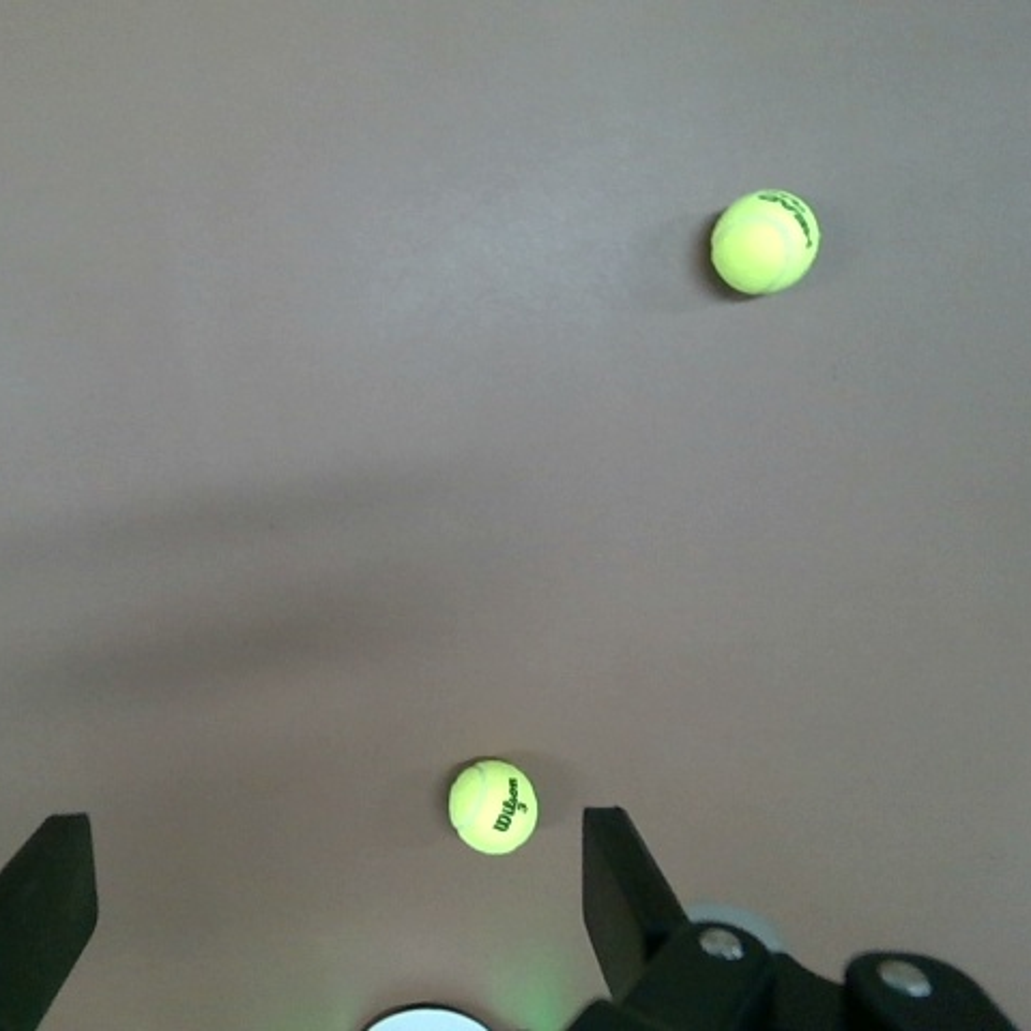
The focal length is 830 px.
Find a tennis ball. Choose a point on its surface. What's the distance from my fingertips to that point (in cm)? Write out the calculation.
Where the fingertips would meet: at (339, 821), depth ≈ 16.4 cm
Tennis ball: at (763, 245), depth ≈ 53.6 cm
Forward = object depth - fingertip depth = 53.6 - 16.4 = 37.2 cm
Right of the fingertips ≈ 25.1 cm
Down from the fingertips ≈ -23.7 cm
Distance = √(forward² + right² + down²) = √(37.2² + 25.1² + (-23.7)²) = 50.7 cm
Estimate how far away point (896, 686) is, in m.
0.657
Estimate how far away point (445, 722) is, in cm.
67.0
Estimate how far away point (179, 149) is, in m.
0.584
